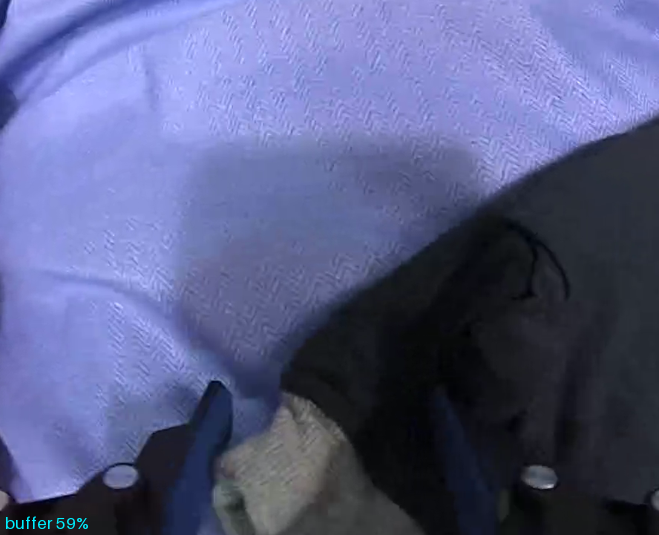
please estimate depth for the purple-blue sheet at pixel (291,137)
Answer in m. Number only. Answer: 0.147
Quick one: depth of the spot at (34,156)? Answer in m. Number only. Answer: 0.167
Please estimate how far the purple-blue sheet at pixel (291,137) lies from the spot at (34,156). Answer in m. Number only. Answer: 0.119
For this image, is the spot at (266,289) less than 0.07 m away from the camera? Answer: no
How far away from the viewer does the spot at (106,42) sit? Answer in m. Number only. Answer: 0.170
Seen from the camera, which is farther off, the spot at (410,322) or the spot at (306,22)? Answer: spot at (306,22)
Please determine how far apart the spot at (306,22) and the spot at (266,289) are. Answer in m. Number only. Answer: 0.101
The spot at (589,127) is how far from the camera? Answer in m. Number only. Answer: 0.135
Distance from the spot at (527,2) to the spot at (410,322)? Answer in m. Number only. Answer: 0.133
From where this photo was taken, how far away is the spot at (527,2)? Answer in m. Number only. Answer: 0.145
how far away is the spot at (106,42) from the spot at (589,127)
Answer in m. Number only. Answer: 0.200
